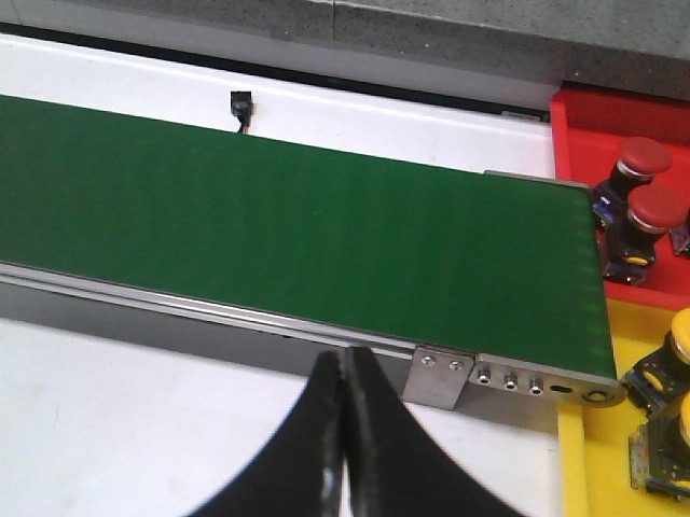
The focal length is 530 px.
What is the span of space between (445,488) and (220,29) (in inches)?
22.08

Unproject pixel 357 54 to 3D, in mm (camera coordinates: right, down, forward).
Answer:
(16, -193, 535)

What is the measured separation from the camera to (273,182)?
14.63 inches

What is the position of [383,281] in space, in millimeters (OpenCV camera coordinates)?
(25, 22, 322)

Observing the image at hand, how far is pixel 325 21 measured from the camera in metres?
0.500

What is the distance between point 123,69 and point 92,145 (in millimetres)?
221

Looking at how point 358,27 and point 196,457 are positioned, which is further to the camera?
point 358,27

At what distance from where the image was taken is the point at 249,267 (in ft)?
1.064

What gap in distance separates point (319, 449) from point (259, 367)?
0.292m

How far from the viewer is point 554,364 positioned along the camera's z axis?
11.43 inches

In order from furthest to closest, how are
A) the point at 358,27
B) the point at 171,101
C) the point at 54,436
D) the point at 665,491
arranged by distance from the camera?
the point at 171,101 > the point at 358,27 > the point at 54,436 > the point at 665,491

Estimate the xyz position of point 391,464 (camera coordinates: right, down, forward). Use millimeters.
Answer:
(7, 30, 72)

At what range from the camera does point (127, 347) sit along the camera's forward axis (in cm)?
36.5

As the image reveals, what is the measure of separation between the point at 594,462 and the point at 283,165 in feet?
0.913

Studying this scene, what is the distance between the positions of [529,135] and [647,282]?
7.30 inches

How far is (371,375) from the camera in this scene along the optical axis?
10.0 centimetres

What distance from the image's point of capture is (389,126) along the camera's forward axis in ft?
1.731

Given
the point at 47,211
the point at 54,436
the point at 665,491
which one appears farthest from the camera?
the point at 47,211

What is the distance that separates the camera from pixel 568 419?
12.24 inches

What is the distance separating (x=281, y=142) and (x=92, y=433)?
9.11 inches

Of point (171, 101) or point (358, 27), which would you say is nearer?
point (358, 27)

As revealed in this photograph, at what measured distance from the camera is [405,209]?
0.361 metres

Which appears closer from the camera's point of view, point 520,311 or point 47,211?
point 520,311
